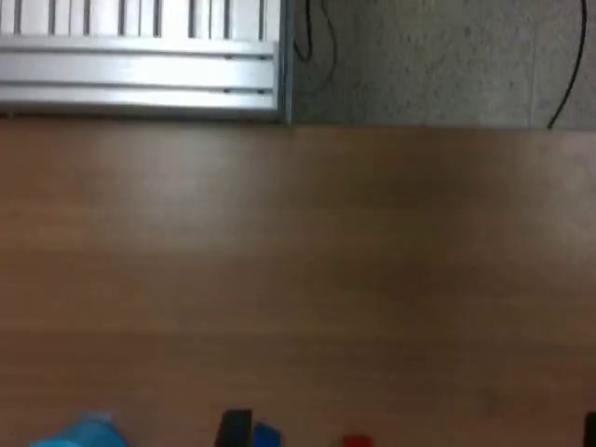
As far as I can tell, the surface at (176, 127) is 544 mm from the camera.
The range from the camera to the surface at (88, 414) is 550 mm.
The depth of the surface at (92, 33) is 495 mm.
The distance separating the surface at (266, 149) and the surface at (331, 184) is roughly 71 mm.
In this photo, of the surface at (403, 48) and the surface at (331, 184), the more distant one is the surface at (403, 48).
As the crow flies, the surface at (92, 33) to the surface at (561, 184) is 447 mm.
